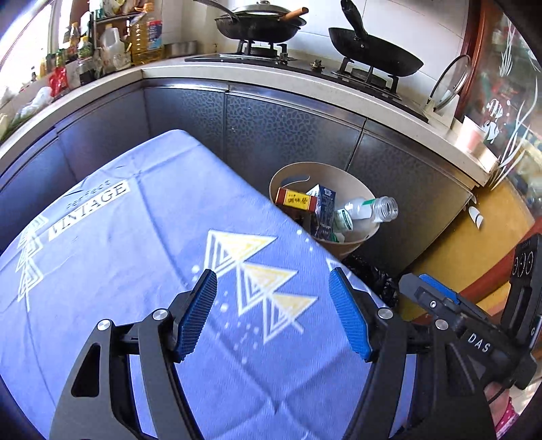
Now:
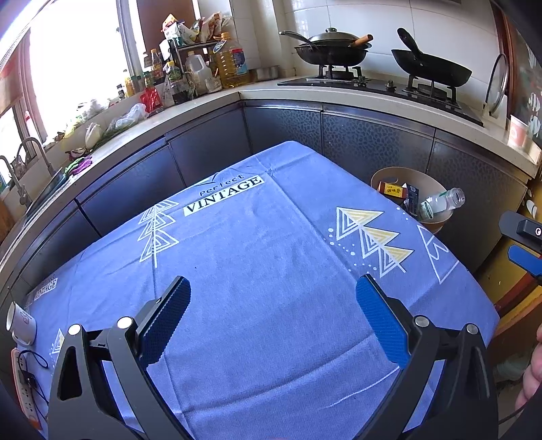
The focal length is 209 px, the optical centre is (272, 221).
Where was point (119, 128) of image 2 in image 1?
[24, 117]
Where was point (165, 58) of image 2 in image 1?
[82, 33]
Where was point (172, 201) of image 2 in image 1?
[44, 217]
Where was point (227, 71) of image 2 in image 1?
[140, 46]
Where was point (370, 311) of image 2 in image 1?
on the gripper
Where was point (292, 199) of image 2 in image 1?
[153, 218]
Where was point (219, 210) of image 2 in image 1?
[77, 233]
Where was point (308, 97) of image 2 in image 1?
[214, 74]
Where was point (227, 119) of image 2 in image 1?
[125, 101]
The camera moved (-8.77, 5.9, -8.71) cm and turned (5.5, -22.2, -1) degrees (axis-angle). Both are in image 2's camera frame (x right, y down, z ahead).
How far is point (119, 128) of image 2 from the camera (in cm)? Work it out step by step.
Match in image 1: (24, 117)
Lens distortion: too large to triangulate
Depth: about 75.6 cm
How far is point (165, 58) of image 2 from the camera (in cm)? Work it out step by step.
Match in image 1: (82, 33)
Lens distortion: too large to triangulate
Depth: about 78.2 cm
